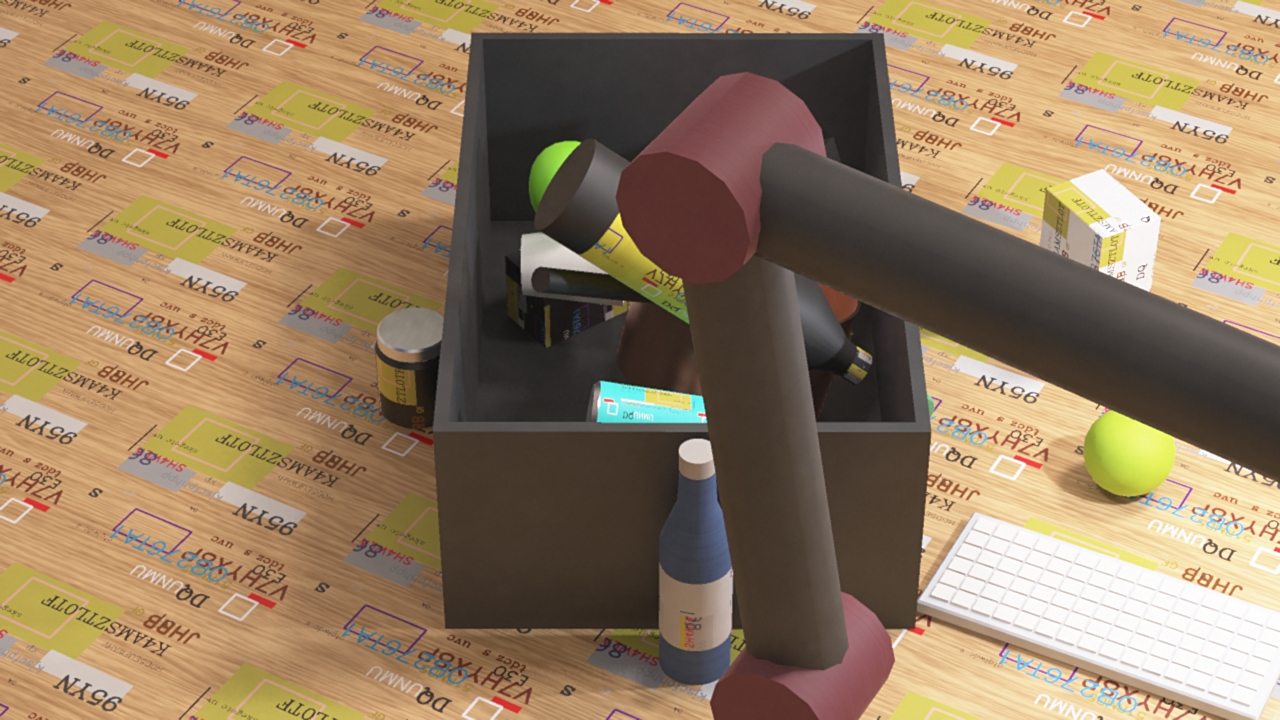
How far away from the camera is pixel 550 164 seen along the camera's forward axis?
2539 mm

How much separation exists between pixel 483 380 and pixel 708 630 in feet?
1.478

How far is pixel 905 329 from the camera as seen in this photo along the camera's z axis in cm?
233.0

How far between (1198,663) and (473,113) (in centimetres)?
83.2

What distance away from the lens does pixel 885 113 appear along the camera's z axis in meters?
2.585

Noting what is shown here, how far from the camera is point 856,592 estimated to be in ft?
7.666

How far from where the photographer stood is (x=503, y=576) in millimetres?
2327

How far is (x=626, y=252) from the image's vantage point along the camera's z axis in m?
2.273

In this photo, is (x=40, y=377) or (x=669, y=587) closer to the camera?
(x=669, y=587)

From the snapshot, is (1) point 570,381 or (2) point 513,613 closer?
(2) point 513,613

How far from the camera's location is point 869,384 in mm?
2617

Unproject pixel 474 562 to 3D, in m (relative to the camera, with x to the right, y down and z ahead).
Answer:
(-0.138, 0.169, 2.317)

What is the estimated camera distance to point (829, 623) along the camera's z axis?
2.016 m

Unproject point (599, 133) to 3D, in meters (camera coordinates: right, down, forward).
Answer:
(-0.040, -0.225, 2.755)

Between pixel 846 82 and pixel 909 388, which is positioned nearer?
pixel 909 388

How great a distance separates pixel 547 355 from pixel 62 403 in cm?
45.8

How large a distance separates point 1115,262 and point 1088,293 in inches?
34.30
